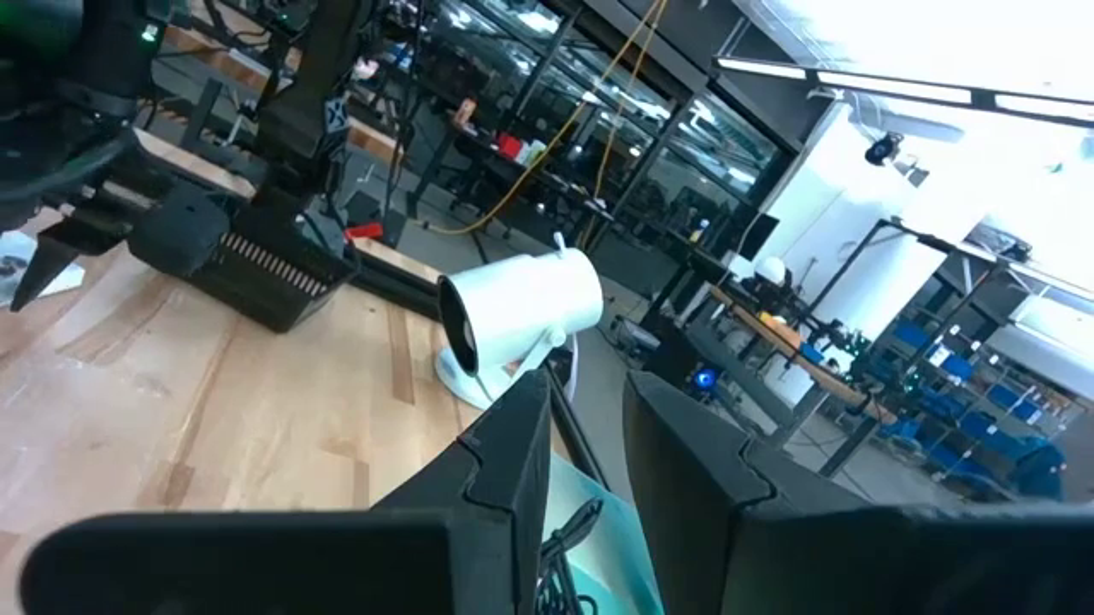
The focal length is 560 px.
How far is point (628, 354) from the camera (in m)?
3.959
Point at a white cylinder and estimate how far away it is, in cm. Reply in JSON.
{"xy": [525, 296], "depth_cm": 54.9}
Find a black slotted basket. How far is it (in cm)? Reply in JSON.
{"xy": [270, 274], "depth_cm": 48.1}
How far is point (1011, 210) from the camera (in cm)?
389.8
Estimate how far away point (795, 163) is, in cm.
444.6
